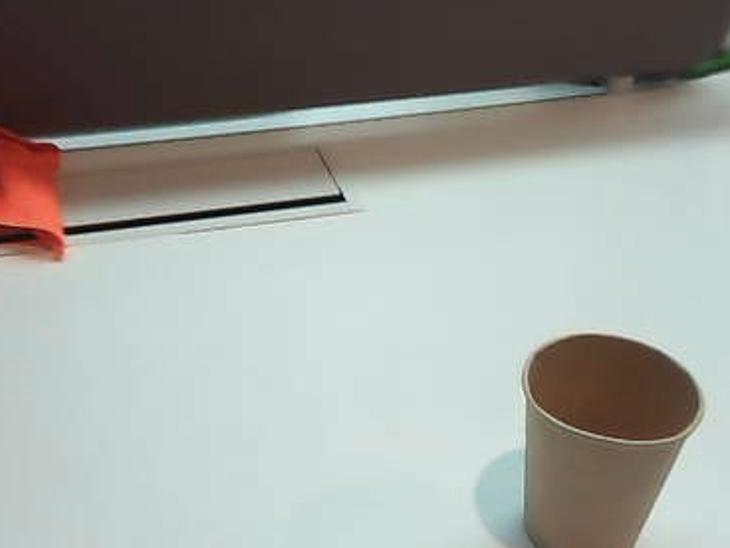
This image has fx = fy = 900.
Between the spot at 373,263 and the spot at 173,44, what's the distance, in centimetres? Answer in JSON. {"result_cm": 25.6}
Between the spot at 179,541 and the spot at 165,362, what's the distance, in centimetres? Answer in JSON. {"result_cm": 13.7}
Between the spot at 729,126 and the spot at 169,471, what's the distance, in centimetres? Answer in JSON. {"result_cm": 62.1}
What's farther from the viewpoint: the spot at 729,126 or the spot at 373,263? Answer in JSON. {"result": "spot at 729,126"}
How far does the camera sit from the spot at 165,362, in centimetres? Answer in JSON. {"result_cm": 54.4}
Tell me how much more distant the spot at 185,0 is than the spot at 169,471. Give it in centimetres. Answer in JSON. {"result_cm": 23.9}
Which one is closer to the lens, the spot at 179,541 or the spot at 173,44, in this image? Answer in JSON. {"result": "spot at 179,541"}
